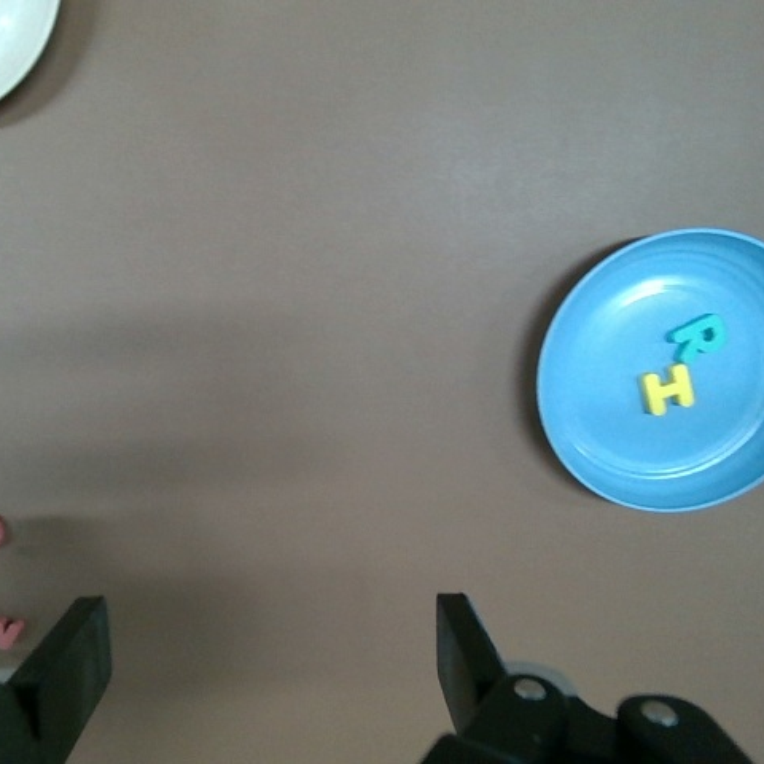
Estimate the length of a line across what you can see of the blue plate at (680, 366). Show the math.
True size ≈ 19.6 cm
Edges: (678, 231), (678, 510)
Apparent size = 510 − 231 = 279 px
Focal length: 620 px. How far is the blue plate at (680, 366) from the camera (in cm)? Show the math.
Depth = focal length × true size ÷ apparent size = 620 × 19.6 ÷ 279 = 43.6 cm
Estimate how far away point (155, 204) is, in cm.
42.4
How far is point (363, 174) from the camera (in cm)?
41.7
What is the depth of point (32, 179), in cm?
42.1
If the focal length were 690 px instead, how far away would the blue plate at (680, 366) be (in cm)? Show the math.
Depth = focal length × true size ÷ apparent size = 690 × 19.6 ÷ 279 = 48.5 cm
